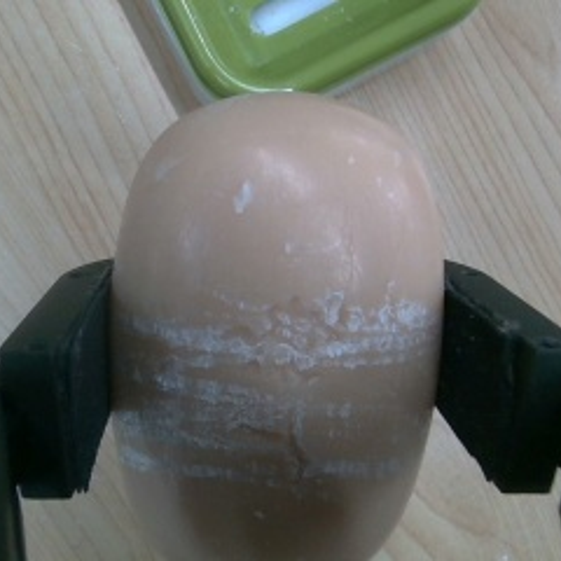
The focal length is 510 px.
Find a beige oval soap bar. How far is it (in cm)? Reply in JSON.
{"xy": [279, 260], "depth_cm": 7.5}
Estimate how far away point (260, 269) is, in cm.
7.5
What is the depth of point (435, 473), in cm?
19.0
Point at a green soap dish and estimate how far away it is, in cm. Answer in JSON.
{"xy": [246, 45], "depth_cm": 14.0}
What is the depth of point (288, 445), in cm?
7.9
